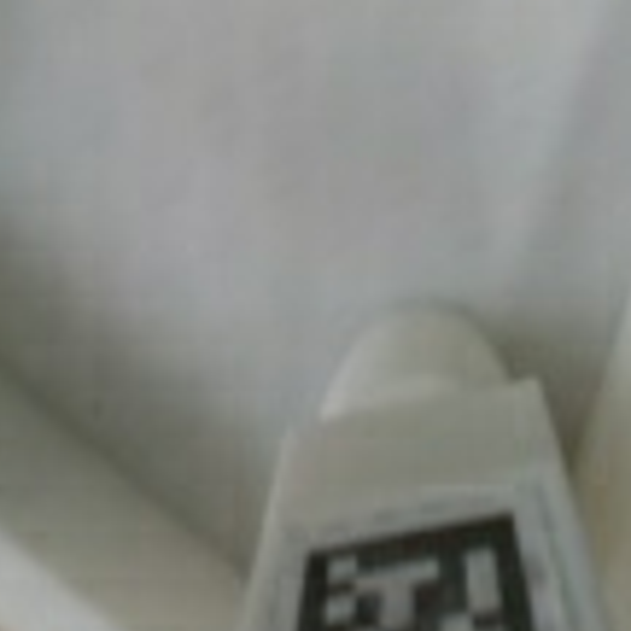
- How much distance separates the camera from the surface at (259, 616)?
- roughly 8.2 cm
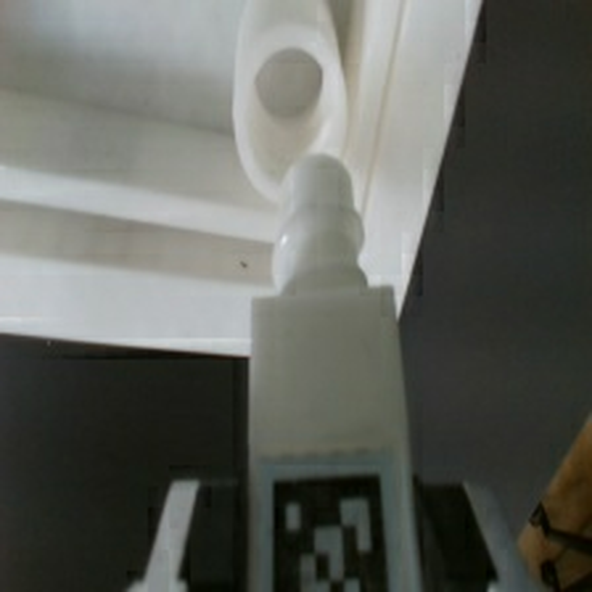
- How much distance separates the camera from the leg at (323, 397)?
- roughly 7.7 cm
